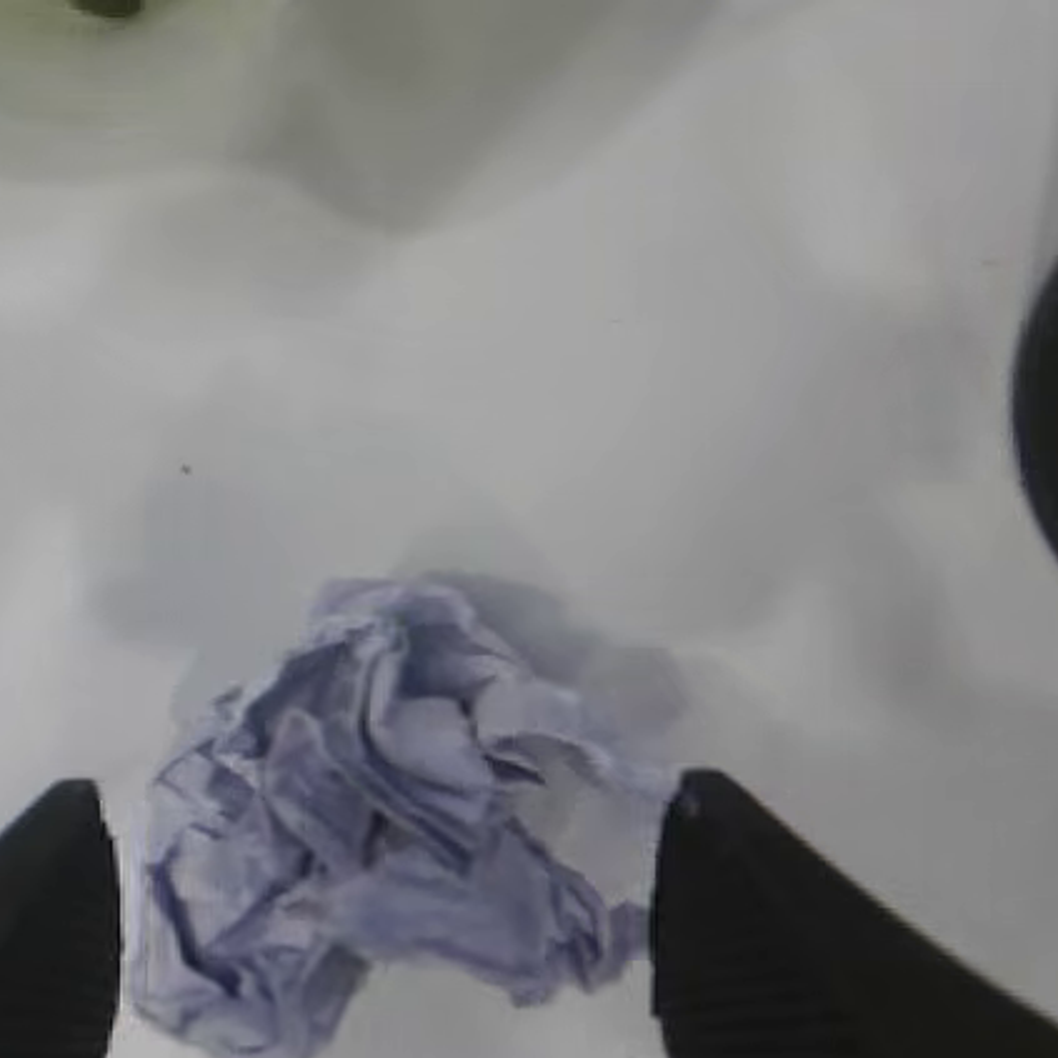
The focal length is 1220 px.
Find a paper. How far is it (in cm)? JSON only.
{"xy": [386, 854], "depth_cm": 13.9}
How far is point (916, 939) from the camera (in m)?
0.087
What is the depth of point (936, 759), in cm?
19.0
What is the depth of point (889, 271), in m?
0.193
